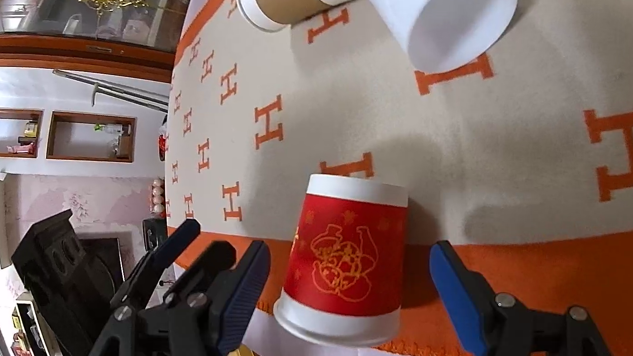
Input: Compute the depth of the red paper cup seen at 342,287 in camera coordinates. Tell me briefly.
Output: It's roughly 113 millimeters from the lens.
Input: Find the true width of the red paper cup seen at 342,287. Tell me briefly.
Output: Around 55 millimeters, I'd say.
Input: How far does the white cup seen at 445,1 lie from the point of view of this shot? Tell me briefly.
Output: Looks like 91 millimeters.
